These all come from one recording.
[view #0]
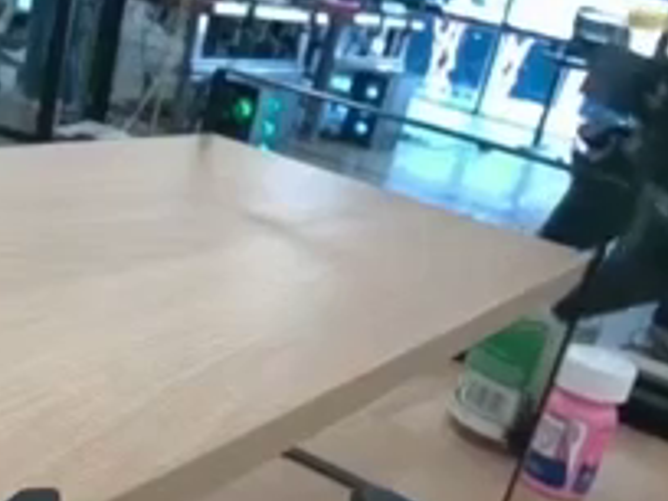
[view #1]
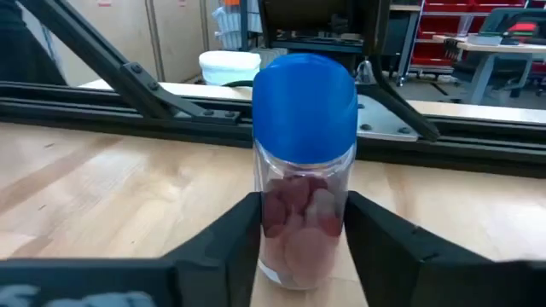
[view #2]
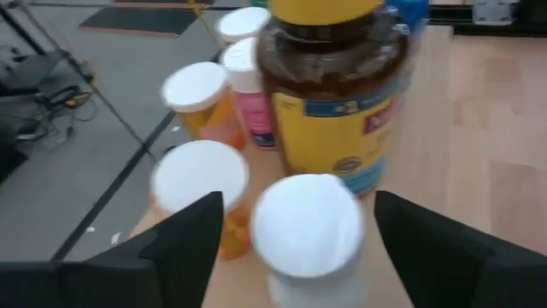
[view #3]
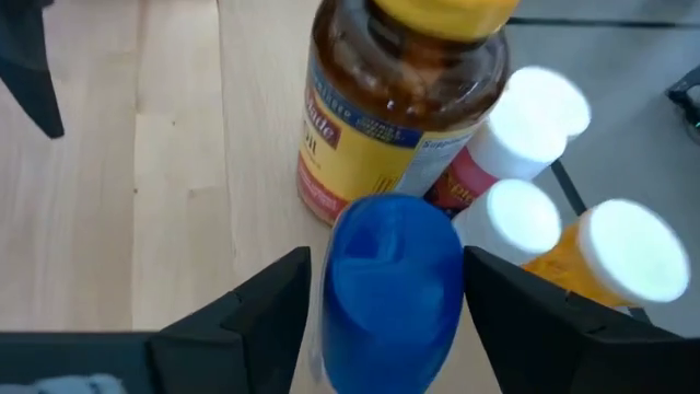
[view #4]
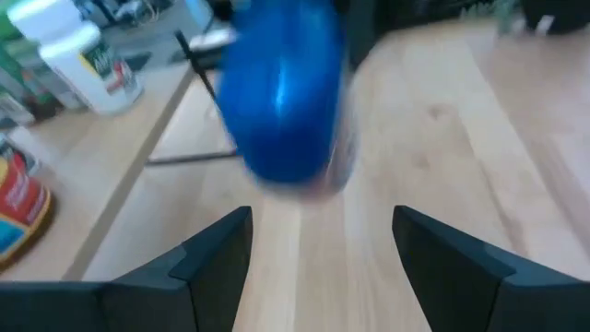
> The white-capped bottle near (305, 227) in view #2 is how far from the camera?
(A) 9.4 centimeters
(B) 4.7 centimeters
A
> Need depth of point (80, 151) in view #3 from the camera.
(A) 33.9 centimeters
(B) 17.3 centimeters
A
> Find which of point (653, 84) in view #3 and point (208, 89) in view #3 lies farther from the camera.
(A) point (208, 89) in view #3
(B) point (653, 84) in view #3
B
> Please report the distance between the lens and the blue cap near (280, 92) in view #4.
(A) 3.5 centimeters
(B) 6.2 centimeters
B
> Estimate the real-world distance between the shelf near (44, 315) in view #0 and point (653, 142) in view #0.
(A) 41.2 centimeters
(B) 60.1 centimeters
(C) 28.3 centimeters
A
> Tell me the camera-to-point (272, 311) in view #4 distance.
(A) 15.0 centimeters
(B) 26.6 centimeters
B
